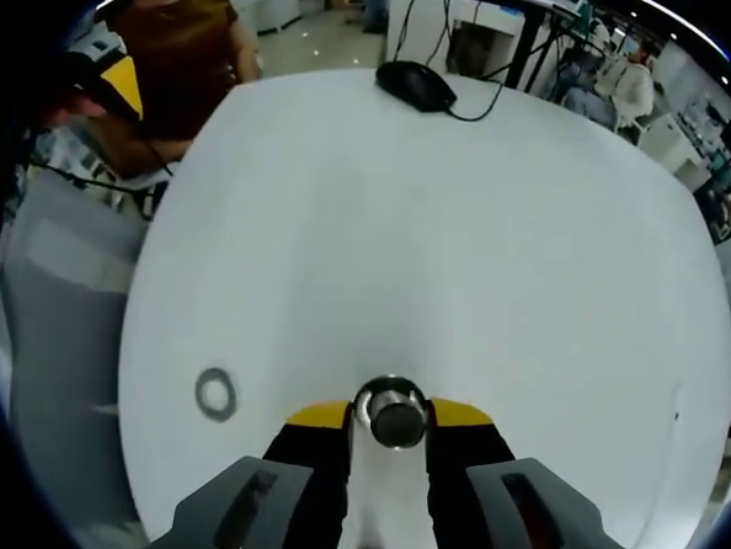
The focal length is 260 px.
**Question:** The spot at (x=263, y=422): how much farther than the big bolt at (x=396, y=420)?
**Answer:** 5.8 cm.

**Question:** So how far is the big bolt at (x=396, y=420) from the spot at (x=339, y=110)?
**Answer:** 28.3 cm.

**Question:** Please report the distance between the lens and the spot at (x=288, y=305).
**Answer:** 16.2 cm.

